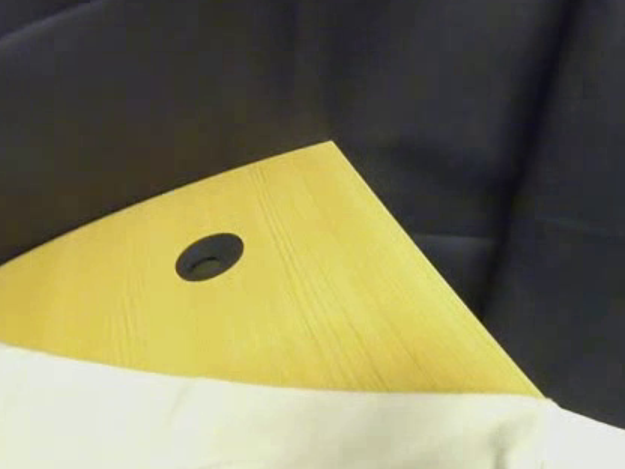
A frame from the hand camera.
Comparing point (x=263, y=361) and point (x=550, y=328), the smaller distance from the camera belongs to point (x=263, y=361).
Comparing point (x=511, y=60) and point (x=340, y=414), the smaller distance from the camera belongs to point (x=340, y=414).
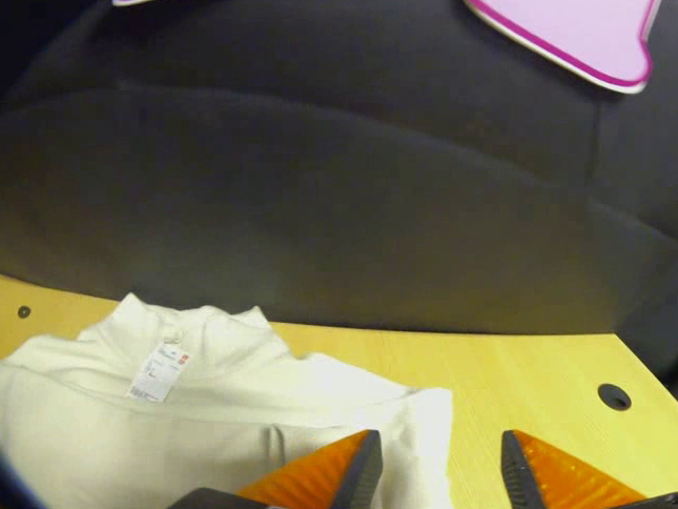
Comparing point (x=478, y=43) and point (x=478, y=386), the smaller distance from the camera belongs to point (x=478, y=43).
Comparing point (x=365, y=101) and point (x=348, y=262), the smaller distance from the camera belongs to point (x=365, y=101).
